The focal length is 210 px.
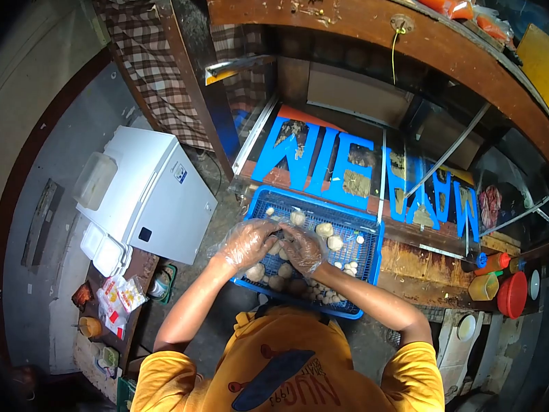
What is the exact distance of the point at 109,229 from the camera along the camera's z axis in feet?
2.488

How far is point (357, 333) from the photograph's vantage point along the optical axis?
1243 mm

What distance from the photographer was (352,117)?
2.268 ft

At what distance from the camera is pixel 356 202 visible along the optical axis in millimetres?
548

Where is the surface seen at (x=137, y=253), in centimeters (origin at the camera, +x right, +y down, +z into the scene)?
(-79.3, 27.2, 101.3)

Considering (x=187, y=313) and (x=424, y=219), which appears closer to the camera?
(x=187, y=313)

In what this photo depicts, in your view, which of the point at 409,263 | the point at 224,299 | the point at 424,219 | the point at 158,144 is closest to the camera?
the point at 424,219

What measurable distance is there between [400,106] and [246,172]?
56.7 cm

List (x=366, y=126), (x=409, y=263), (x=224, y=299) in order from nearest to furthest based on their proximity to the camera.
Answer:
(x=409, y=263) < (x=366, y=126) < (x=224, y=299)

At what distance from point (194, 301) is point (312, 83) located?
2.457 feet

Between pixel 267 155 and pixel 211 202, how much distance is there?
1028 millimetres

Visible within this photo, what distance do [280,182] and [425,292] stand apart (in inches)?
24.80

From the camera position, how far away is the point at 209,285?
1.274 ft

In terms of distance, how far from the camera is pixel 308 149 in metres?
0.620

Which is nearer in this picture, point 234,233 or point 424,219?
point 234,233

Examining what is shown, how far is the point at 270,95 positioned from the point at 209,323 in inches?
55.66

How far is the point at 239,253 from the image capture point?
41.2 cm

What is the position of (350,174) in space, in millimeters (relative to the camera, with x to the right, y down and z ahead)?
(218, -90, 581)

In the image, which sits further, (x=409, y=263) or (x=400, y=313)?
(x=409, y=263)

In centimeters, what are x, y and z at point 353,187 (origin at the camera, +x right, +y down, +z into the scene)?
(22.2, -5.2, 56.4)

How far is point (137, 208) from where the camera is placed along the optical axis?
2.568 ft

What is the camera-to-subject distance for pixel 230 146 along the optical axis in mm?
514

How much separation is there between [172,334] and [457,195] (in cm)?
92.9
